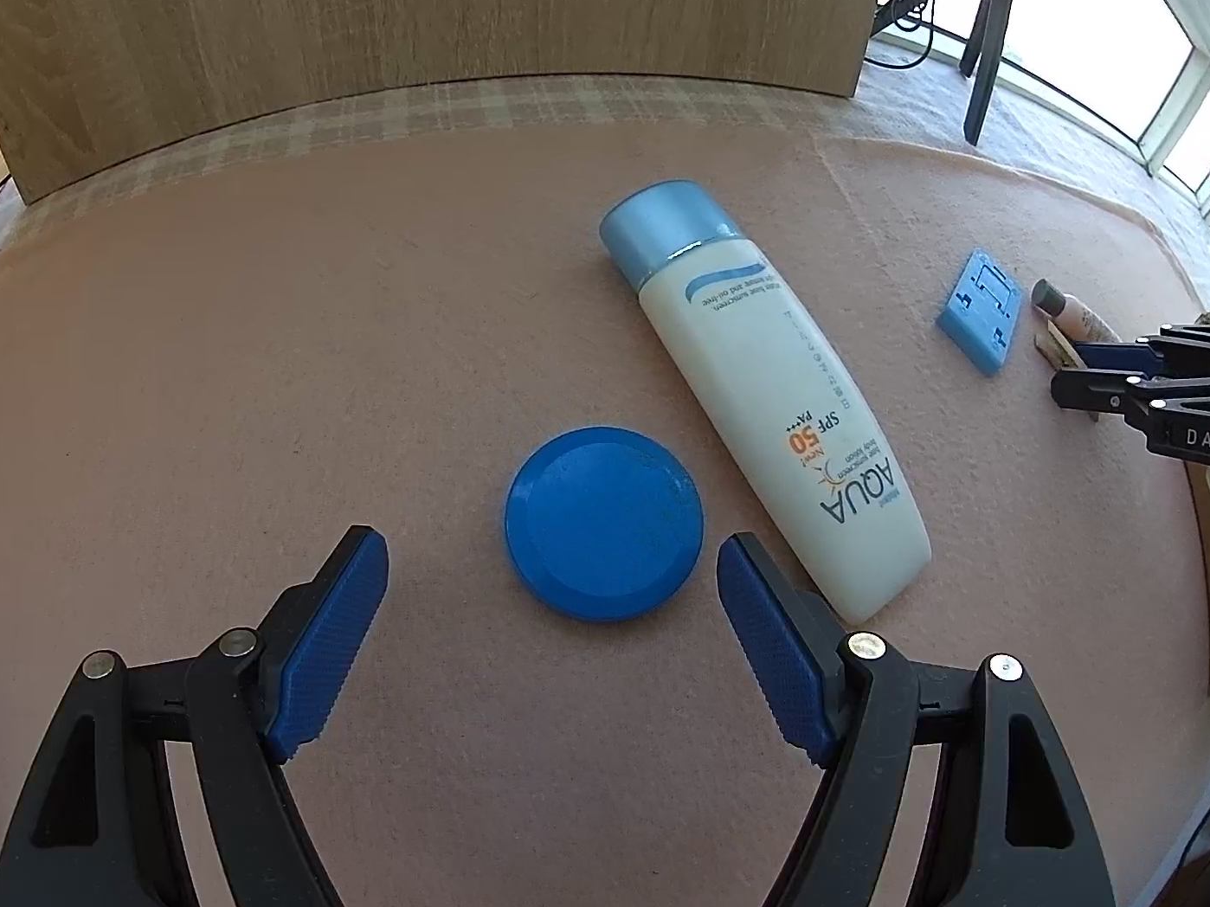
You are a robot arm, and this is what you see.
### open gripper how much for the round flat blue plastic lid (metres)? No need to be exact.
About 0.05 meters.

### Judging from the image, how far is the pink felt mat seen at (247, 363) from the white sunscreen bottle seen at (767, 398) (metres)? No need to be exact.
About 0.16 meters.

